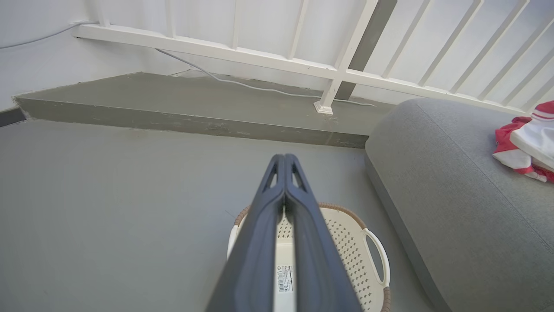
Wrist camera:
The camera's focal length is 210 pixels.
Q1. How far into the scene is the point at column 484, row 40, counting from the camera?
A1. From the lens, the point at column 484, row 40 is about 34.7 inches away.

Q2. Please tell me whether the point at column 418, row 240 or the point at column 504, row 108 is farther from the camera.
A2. Of the point at column 418, row 240 and the point at column 504, row 108, the one sitting further away is the point at column 504, row 108.

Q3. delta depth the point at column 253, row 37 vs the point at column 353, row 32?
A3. The depth gap between the point at column 353, row 32 and the farther point at column 253, row 37 is 7.9 inches.

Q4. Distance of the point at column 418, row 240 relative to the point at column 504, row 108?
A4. The point at column 504, row 108 and the point at column 418, row 240 are 41.3 inches apart.

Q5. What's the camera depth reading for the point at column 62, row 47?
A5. The point at column 62, row 47 appears at a camera distance of 22.3 inches.

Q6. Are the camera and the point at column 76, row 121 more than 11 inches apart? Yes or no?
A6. Yes.

